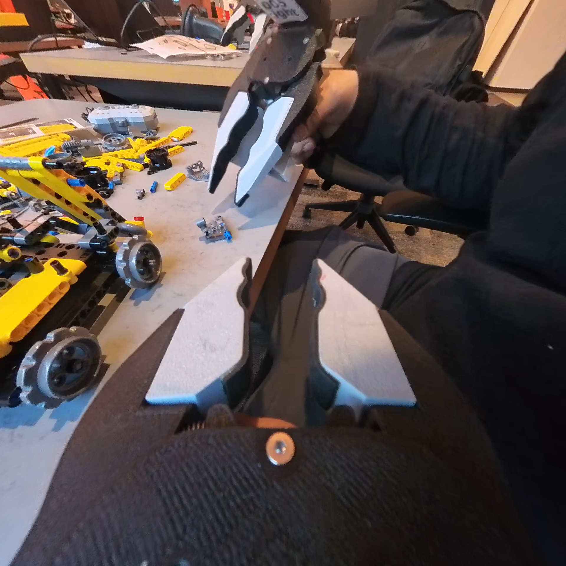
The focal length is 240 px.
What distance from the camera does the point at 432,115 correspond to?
261 mm

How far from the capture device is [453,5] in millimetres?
686

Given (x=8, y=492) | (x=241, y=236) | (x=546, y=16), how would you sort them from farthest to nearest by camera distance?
(x=546, y=16)
(x=241, y=236)
(x=8, y=492)

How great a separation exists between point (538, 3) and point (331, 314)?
599.9 centimetres

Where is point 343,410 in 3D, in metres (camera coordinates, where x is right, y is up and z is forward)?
(0.015, -0.032, 0.060)

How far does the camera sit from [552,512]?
0.102m

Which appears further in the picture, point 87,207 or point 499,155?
point 499,155

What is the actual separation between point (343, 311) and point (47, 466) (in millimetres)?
157

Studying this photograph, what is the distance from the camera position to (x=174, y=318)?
0.089 meters

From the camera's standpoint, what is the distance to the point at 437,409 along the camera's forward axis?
6.1 cm

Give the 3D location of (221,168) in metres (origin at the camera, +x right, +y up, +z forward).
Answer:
(-0.064, 0.120, 0.249)

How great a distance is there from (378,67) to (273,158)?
0.892 meters

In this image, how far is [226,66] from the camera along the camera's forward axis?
1.625ft

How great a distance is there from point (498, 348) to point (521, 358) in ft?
0.038

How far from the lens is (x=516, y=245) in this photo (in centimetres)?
16.6

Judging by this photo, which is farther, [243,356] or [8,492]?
[8,492]

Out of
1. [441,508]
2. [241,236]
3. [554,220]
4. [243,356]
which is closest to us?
[441,508]

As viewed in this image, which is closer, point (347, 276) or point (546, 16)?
point (347, 276)

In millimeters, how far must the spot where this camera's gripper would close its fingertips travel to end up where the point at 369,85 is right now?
234

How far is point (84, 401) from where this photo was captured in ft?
0.435

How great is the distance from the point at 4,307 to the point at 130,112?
441 millimetres

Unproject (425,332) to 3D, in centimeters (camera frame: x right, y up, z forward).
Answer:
(11.0, -3.8, 18.3)

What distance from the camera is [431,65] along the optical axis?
713 millimetres

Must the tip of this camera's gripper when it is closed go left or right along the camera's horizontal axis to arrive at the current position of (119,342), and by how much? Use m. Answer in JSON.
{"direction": "left", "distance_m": 0.108}

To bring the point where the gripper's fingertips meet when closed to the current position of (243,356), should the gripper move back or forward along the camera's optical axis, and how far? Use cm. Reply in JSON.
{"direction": "back", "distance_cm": 7.8}

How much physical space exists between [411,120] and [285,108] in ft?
0.499

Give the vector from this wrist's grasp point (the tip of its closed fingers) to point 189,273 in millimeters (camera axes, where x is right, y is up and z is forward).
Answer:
(-79, -7, 50)
